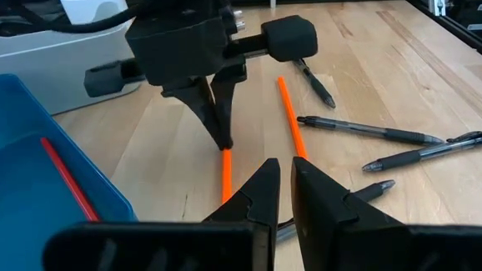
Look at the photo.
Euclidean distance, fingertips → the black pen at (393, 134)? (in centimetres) about 19.4 cm
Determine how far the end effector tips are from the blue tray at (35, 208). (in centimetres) about 22.9 cm
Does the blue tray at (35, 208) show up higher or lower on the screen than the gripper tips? lower
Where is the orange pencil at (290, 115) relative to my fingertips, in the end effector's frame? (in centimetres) right 2.1 cm, down 3.7 cm, forward 18.3 cm
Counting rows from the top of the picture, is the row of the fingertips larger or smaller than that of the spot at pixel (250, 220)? smaller
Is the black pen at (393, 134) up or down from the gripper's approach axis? down
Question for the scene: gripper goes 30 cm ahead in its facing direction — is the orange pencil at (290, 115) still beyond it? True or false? false
